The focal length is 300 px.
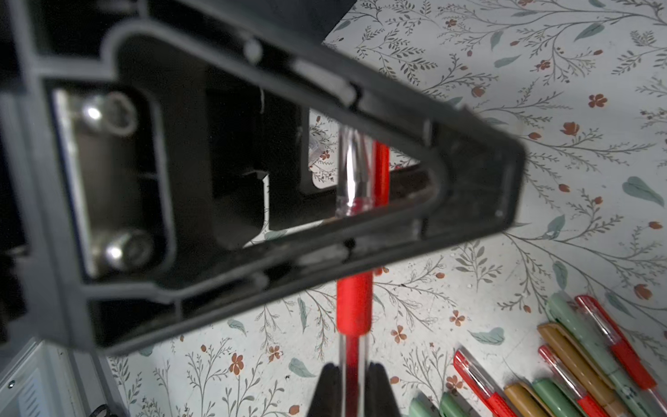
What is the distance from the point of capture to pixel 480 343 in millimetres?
248

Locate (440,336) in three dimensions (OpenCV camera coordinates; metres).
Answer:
(0.095, 0.106, 0.263)

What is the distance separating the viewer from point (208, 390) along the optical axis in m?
0.334

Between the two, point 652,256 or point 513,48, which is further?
point 513,48

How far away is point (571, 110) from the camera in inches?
11.63

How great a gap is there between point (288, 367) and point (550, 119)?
0.359 m

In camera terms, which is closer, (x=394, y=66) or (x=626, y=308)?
(x=626, y=308)

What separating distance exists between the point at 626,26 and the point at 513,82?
0.125 m

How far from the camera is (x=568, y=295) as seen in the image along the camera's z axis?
23.6 cm

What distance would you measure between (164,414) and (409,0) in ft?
1.982

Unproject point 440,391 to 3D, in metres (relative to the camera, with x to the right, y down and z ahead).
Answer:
(0.090, 0.142, 0.246)

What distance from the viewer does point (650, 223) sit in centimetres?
23.1

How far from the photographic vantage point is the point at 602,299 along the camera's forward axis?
225mm

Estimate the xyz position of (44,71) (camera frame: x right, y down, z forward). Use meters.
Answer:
(-0.041, -0.018, 0.047)

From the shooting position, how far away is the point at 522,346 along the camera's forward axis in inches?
9.25

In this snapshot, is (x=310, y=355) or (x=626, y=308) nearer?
(x=626, y=308)

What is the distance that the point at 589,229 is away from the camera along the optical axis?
0.812 feet

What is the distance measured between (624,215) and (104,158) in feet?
1.129

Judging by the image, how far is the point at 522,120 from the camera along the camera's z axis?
1.026ft

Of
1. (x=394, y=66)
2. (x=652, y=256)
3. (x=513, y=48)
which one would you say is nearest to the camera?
(x=652, y=256)

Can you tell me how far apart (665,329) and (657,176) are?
12.1cm

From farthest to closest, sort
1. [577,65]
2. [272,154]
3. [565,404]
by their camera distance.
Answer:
[577,65]
[565,404]
[272,154]

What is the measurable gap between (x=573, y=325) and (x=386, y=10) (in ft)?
1.539
